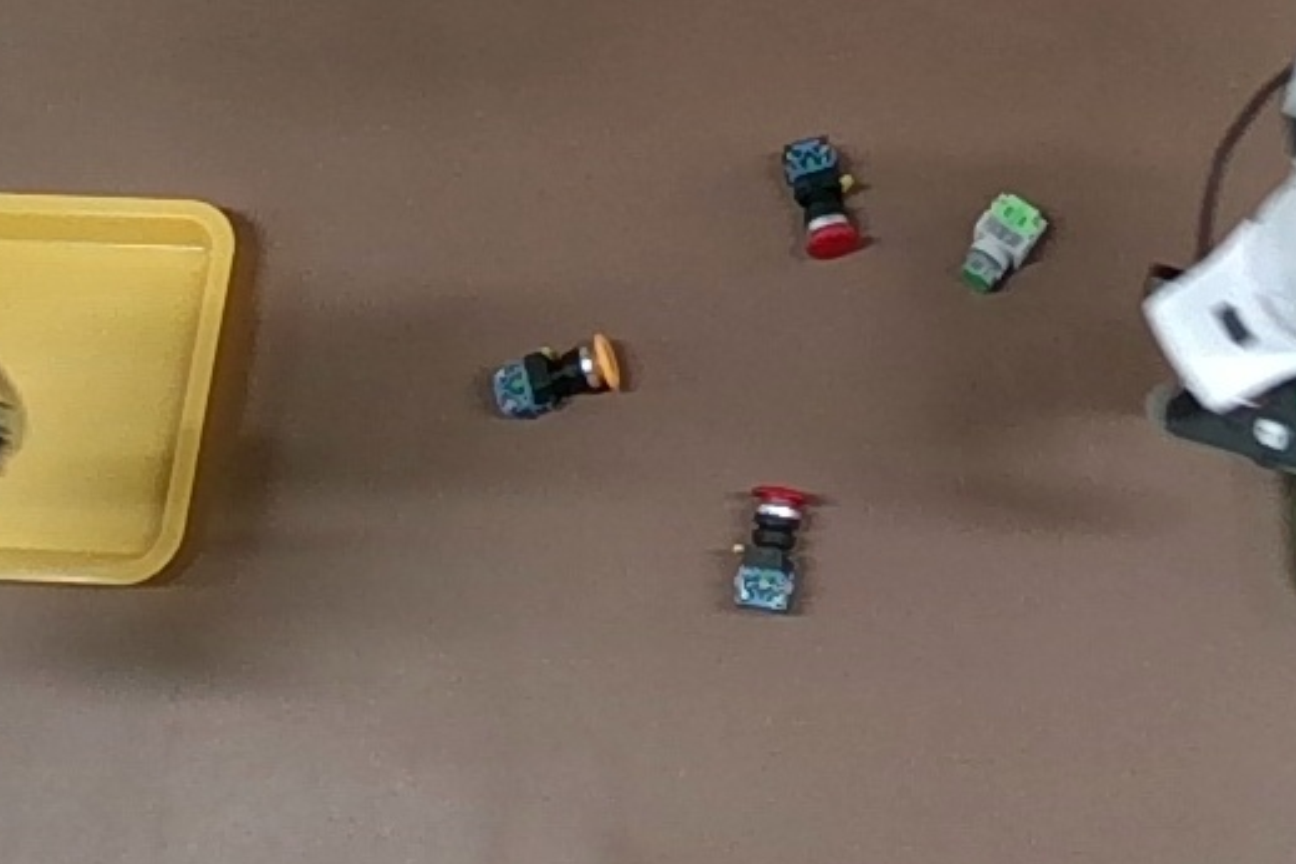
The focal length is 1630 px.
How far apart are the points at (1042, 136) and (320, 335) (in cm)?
52.2
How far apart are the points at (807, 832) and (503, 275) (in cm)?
42.3
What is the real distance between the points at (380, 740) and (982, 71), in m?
0.61
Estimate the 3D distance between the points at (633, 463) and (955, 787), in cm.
29.3
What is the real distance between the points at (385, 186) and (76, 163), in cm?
22.6
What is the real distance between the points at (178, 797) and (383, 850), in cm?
13.3
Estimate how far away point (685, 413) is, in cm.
109.9
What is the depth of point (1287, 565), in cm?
104.8
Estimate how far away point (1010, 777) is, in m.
1.01
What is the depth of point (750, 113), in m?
1.17
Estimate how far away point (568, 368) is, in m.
1.08
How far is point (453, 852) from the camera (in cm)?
100.2
